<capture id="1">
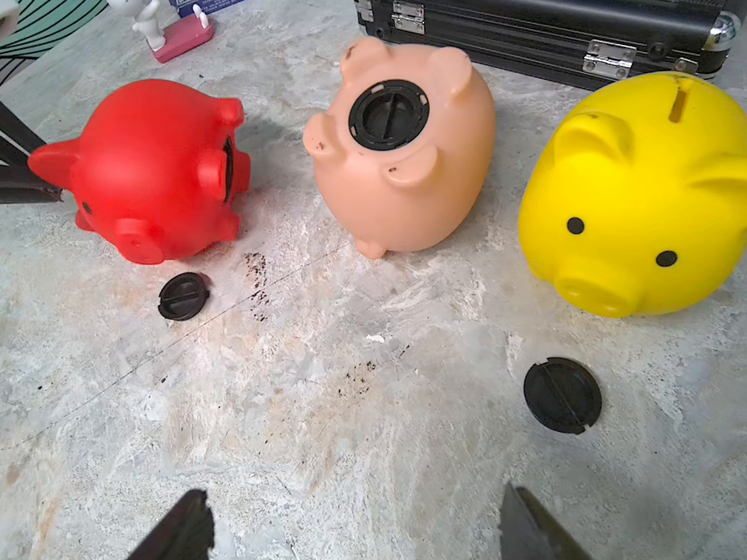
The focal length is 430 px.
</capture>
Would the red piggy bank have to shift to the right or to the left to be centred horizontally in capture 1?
right

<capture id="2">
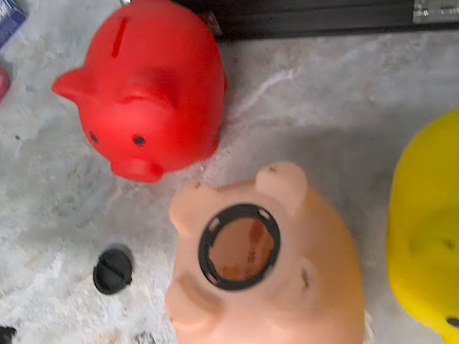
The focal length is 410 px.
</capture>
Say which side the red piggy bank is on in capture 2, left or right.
left

